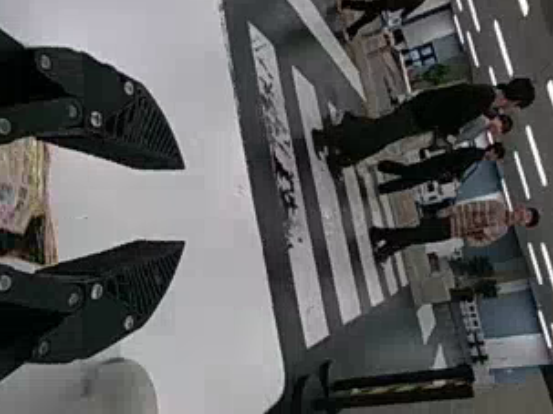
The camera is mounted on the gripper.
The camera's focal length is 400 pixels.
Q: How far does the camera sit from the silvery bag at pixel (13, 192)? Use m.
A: 0.257
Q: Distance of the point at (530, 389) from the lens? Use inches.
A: 89.4
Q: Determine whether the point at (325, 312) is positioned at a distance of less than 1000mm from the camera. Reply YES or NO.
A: NO
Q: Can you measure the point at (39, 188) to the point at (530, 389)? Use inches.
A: 111.7
